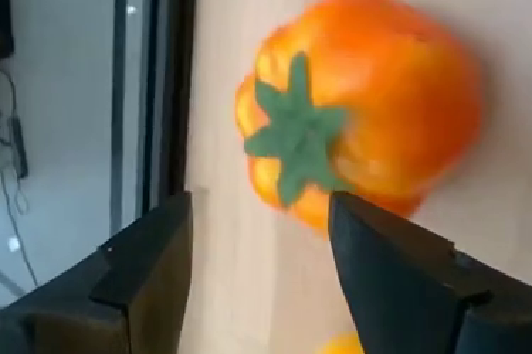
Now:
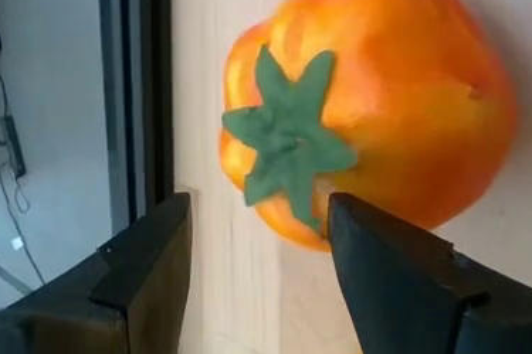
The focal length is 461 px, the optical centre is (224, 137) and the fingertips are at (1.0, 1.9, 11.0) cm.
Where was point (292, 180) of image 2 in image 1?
[298, 179]
